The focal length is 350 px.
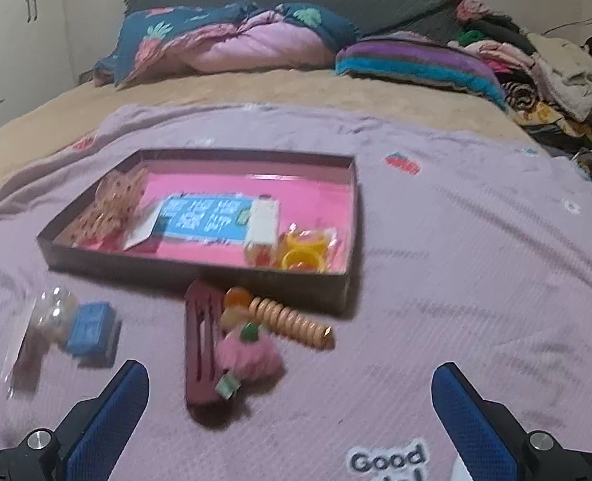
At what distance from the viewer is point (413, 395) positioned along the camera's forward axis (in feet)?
0.654

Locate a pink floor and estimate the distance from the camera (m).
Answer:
[207,251], 0.324 m

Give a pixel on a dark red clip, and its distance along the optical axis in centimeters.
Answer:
[204, 344], 23.2 centimeters

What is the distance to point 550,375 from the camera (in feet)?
0.655

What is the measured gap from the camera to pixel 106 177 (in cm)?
35.8

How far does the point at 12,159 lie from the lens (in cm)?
64.0

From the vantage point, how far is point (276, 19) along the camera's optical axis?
123.2cm

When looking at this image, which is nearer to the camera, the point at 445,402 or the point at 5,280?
the point at 445,402

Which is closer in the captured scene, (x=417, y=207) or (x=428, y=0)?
(x=417, y=207)

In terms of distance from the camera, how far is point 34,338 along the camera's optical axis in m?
0.226

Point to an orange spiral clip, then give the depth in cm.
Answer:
(287,324), 24.0 cm

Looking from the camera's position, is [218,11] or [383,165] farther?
[218,11]

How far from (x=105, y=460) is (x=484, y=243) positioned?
14.40 inches

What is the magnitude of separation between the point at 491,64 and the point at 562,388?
1555 millimetres

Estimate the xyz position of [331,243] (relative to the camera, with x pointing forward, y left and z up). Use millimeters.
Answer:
(323, -32, -2)

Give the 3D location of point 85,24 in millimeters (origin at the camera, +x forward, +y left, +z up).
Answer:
(2020, 1641, 1758)

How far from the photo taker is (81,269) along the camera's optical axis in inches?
11.24

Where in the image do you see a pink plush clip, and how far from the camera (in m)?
(249, 353), 0.201 m

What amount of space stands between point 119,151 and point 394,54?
0.978m

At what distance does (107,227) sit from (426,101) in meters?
0.892

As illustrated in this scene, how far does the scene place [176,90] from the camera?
1.025 m
